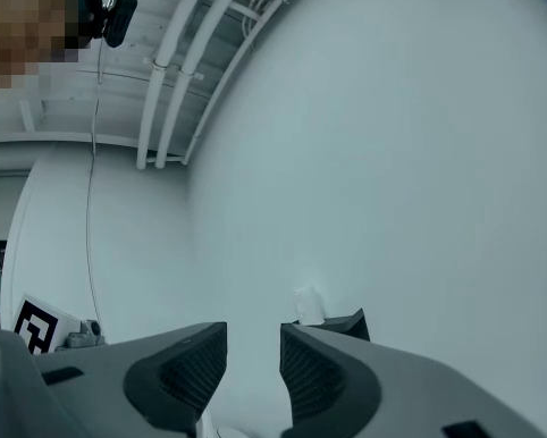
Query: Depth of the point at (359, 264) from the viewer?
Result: 40.7 cm.
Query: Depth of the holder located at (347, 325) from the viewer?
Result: 31.6 cm.
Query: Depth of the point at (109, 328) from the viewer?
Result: 70.0 cm.
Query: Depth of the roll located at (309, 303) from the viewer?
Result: 43.4 cm.
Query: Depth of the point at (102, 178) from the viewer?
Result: 116.2 cm.
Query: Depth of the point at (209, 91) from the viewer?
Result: 139.2 cm.
